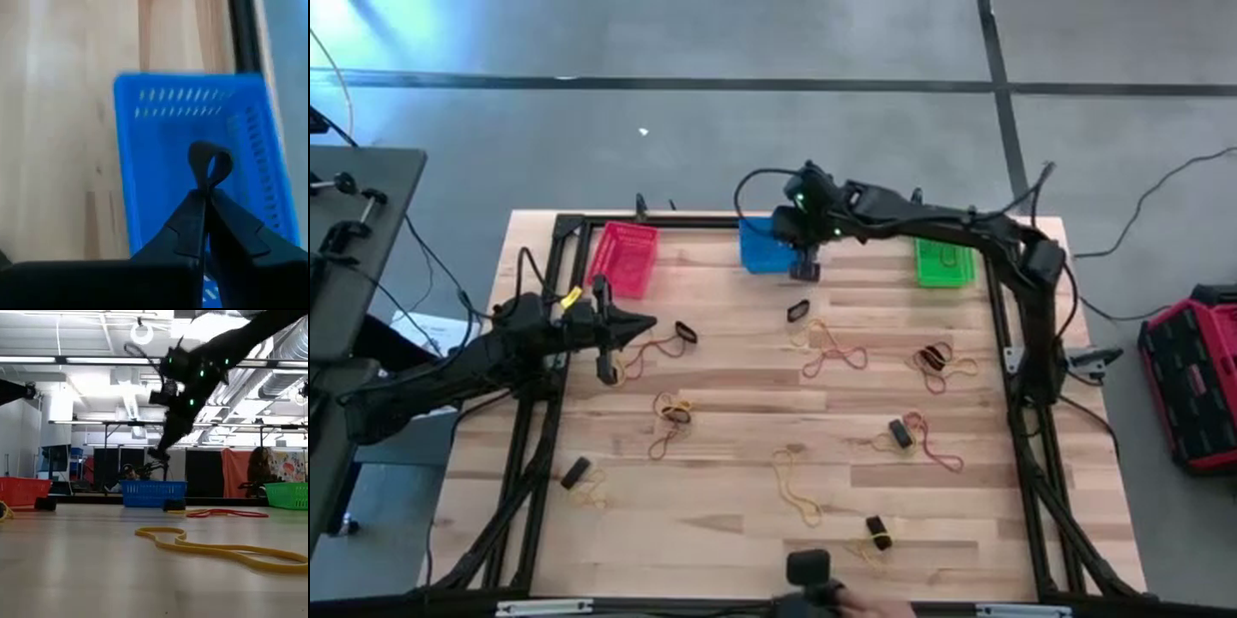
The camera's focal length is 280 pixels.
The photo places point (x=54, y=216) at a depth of twenty centimetres.
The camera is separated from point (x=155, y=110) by twenty-two centimetres.
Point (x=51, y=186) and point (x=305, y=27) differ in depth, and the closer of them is point (x=51, y=186).
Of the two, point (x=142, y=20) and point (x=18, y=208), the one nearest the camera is point (x=18, y=208).
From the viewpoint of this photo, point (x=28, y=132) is twenty-one centimetres away.
